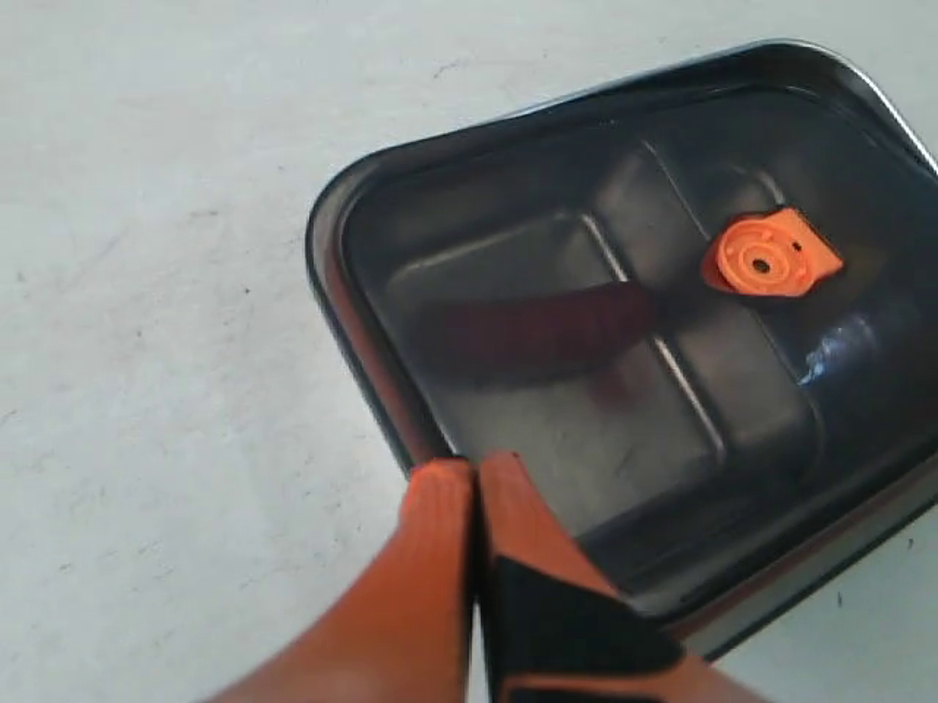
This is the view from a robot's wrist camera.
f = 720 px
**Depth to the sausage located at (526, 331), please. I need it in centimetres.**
25.0 centimetres

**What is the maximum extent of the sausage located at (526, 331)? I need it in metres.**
0.092 metres

